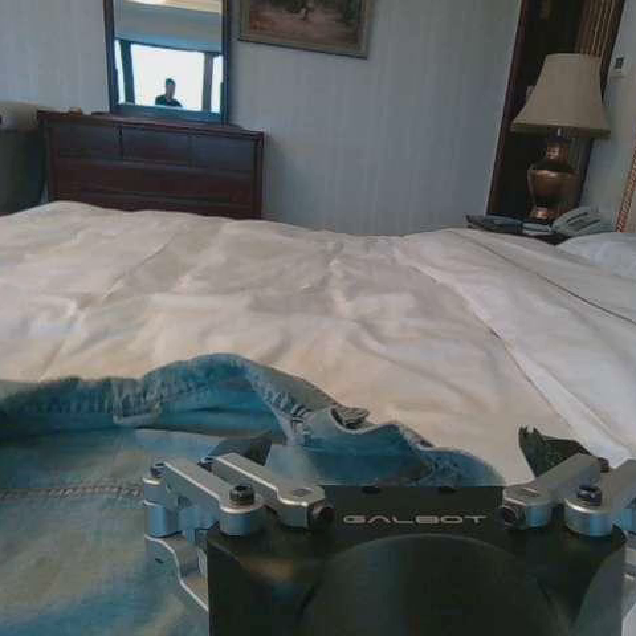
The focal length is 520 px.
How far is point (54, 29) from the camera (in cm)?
297.8
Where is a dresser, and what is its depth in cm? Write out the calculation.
Position in the image: (107, 159)
Edge pixels: (46, 156), (261, 173)
Span in the image = sqrt((261 - 46)^2 + (173 - 156)^2) = 216 px
True span: about 114.4 cm
Depth = focal length * true span / span in the image = 520 * 114.4 / 216 = 275.4 cm
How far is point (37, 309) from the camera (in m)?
0.689
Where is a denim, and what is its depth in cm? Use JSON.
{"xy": [52, 456], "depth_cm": 41.7}
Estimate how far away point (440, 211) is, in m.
3.696
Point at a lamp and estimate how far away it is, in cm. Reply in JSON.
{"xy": [565, 105], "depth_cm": 217.0}
